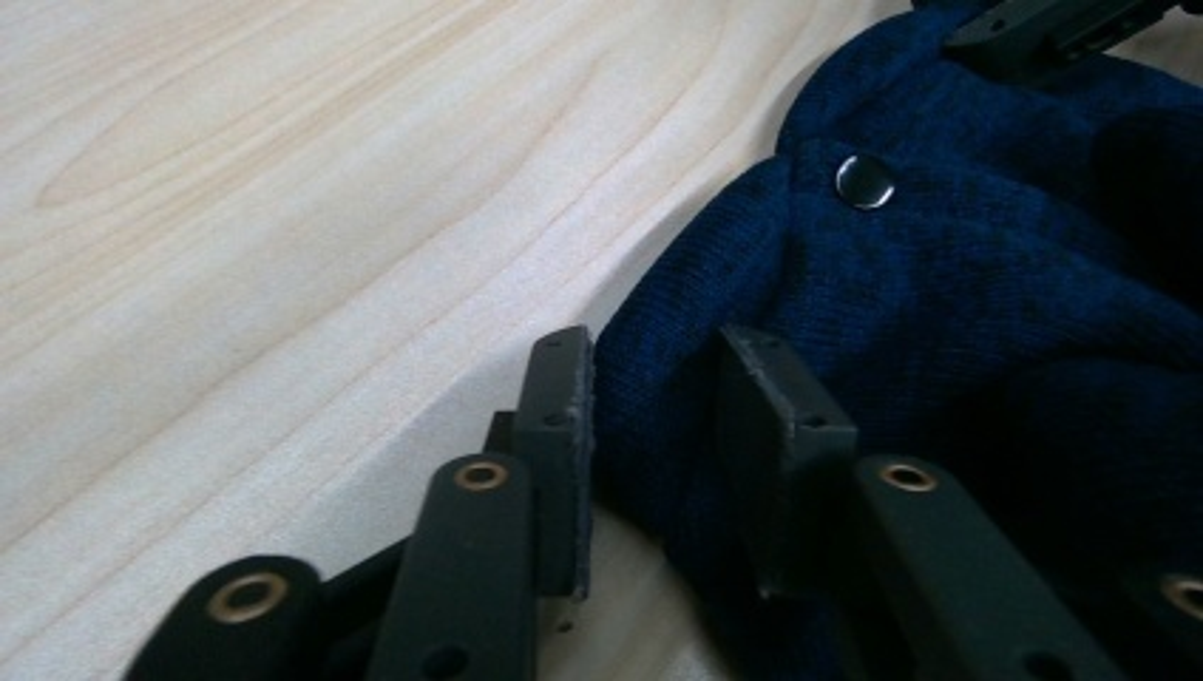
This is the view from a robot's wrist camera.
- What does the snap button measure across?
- ~0.4 inches
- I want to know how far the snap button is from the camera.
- ~4.4 inches
